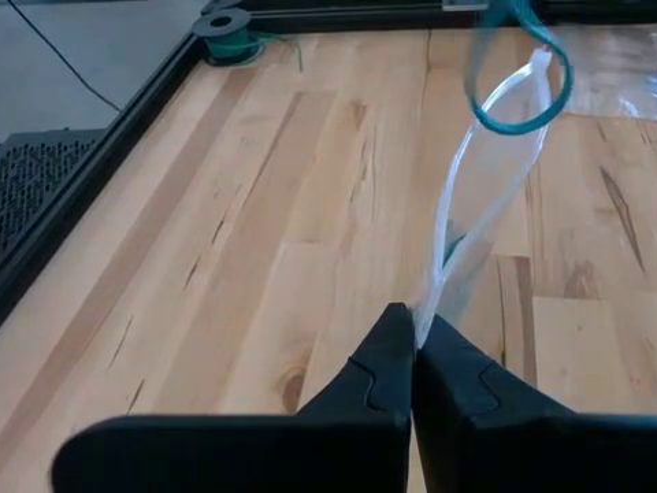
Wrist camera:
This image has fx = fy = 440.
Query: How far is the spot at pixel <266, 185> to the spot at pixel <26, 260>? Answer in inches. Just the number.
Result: 7.4
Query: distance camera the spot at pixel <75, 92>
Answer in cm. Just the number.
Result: 221.3
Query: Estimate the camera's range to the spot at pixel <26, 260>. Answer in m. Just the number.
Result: 0.355
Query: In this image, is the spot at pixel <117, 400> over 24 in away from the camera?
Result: No.
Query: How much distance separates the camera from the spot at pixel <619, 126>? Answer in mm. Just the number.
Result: 350
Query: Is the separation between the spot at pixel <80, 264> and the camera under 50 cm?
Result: Yes.
